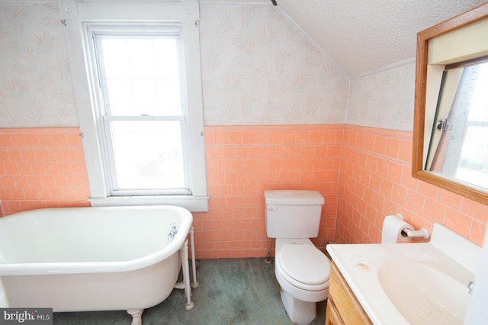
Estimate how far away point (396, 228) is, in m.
1.19
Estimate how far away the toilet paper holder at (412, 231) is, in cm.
110.3
